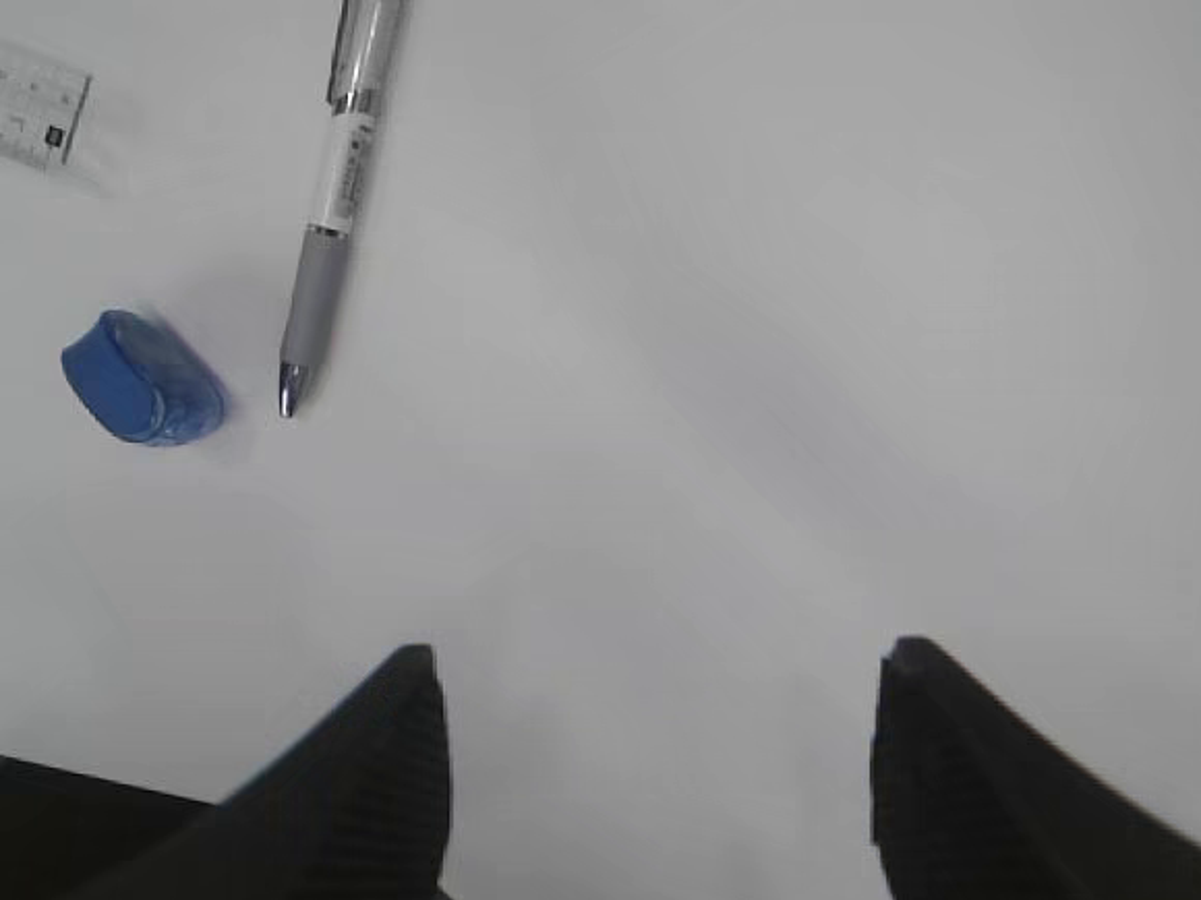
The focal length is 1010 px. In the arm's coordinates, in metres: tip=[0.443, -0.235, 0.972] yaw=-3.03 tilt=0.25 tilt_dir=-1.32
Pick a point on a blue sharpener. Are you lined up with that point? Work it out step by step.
Blue sharpener: pixel (139, 379)
Spot straight below the gripper: (668, 431)
Error right in the picture: about -0.139 m
Error up in the picture: about 0.020 m
Picture right, in the arm's axes = (cos(yaw), sin(yaw)) = (cos(-3.03), sin(-3.03)) = (-0.994, -0.111)
Picture up, in the arm's axes = (-sin(yaw), cos(yaw)) = (0.111, -0.994)
Move = error right * picture right + error up * picture up = -0.139 * (-0.994, -0.111) + 0.020 * (0.111, -0.994) = (0.140, -0.004) m
Target = tip + move = (0.443, -0.235) + (0.140, -0.004) = (0.583, -0.239) m
Distance to move = sqrt(0.140^2 + (-0.004)^2) = 0.140 m
Lined up (within 0.02 m)? 0.140 >= 0.02, so no
